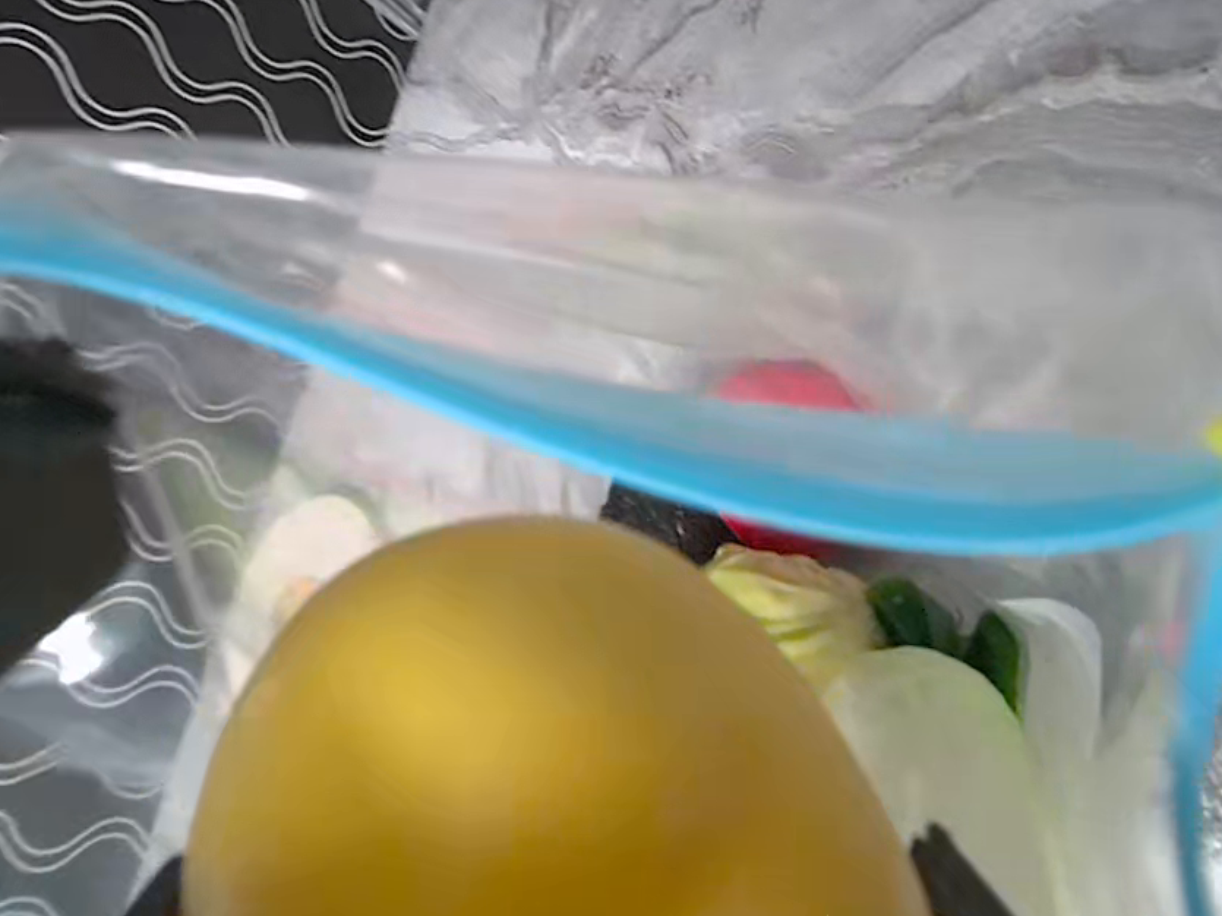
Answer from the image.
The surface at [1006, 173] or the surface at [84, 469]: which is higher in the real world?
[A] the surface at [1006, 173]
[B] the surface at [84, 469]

[B]

